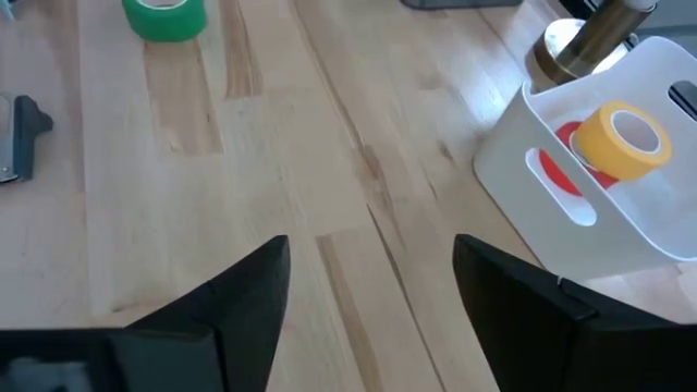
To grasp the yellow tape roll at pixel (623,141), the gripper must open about 6 cm.
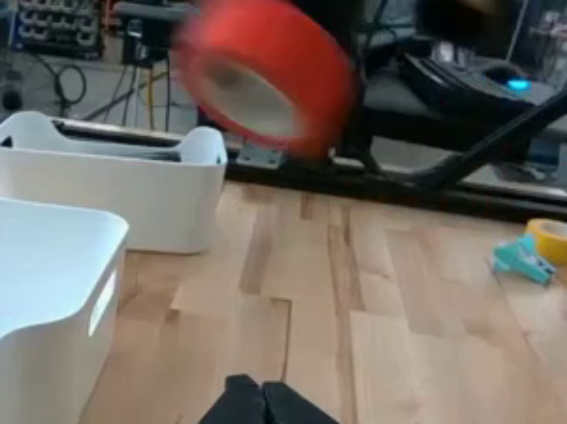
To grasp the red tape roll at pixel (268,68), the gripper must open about 5 cm.
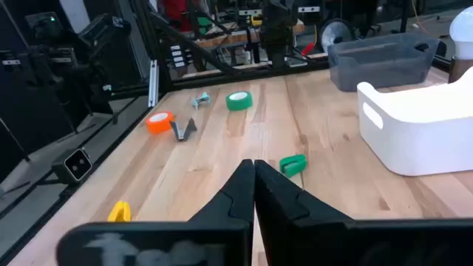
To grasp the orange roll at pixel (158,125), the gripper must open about 6 cm.
